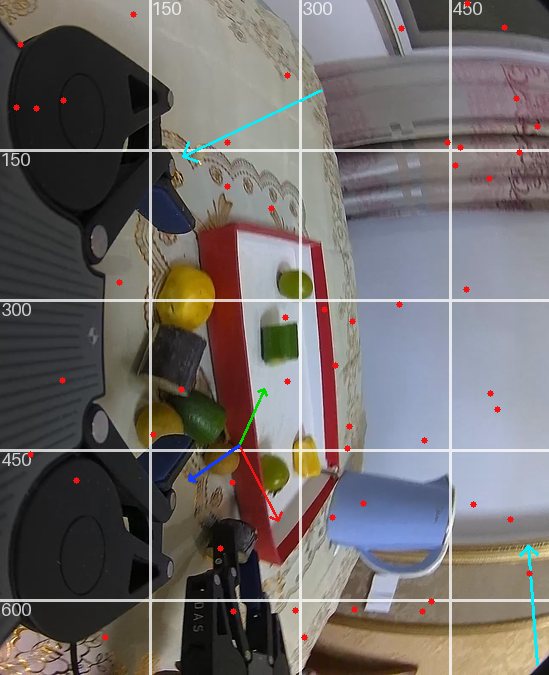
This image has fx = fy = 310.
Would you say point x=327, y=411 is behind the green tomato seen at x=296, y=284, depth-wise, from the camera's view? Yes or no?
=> Yes
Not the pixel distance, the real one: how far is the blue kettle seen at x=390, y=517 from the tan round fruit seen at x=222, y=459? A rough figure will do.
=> 41 cm
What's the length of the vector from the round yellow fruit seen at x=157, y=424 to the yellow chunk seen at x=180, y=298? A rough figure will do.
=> 8 cm
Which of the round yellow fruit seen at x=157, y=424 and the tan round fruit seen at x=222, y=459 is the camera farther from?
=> The tan round fruit
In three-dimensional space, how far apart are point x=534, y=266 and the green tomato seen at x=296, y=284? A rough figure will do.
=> 119 cm
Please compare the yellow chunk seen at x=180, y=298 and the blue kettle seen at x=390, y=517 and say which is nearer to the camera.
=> The yellow chunk
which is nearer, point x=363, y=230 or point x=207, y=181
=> Point x=207, y=181
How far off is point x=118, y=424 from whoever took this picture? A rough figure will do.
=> 16 cm
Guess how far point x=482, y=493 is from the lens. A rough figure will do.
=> 81 cm
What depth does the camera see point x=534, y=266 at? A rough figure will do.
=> 89 cm
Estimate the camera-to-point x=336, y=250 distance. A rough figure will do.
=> 51 cm
